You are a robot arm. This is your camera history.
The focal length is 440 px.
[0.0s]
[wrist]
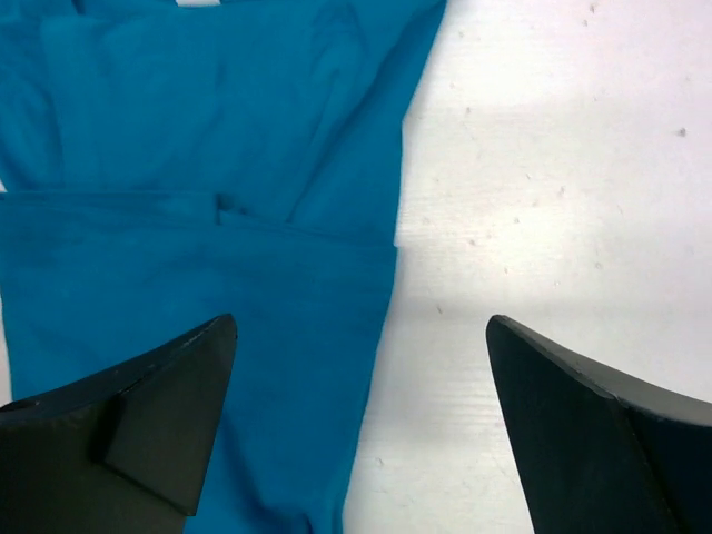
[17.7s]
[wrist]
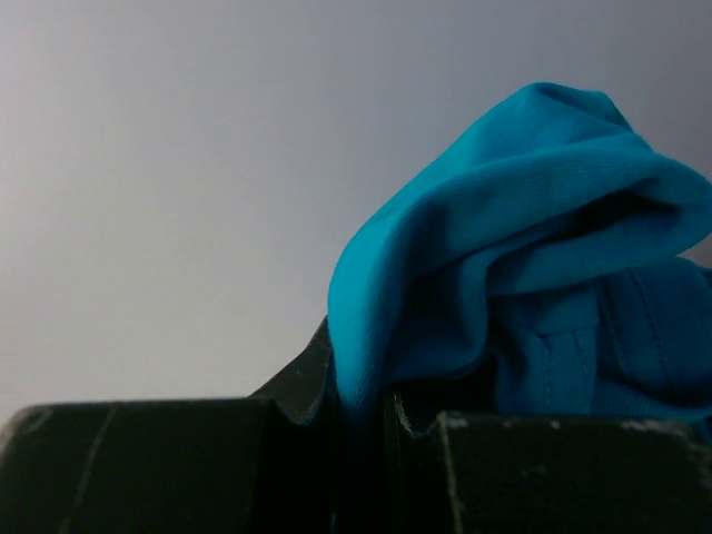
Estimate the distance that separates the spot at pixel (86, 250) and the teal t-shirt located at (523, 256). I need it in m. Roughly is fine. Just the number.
0.31
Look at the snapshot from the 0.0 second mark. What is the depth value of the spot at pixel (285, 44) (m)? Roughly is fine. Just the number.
0.24
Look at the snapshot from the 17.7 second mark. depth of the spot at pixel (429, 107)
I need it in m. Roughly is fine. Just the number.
0.22
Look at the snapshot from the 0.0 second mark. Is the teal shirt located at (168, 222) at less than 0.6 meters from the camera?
yes
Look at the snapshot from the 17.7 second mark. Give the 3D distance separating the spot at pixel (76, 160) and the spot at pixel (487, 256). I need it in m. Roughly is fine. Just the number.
0.28
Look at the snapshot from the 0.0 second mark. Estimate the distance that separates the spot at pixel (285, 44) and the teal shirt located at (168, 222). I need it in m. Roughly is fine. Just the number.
0.12
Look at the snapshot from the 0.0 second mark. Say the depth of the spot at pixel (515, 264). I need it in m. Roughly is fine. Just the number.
0.24
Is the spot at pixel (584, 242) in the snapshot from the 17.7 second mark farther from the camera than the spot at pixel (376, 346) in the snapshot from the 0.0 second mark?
no
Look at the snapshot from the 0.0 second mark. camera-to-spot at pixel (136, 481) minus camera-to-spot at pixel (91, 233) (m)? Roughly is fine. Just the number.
-0.16
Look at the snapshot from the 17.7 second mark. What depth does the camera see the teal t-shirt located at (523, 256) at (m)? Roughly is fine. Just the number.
0.10
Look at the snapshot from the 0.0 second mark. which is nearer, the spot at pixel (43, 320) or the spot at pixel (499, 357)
spot at pixel (499, 357)
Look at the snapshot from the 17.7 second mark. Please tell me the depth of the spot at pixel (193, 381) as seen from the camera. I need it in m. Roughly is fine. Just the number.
0.36
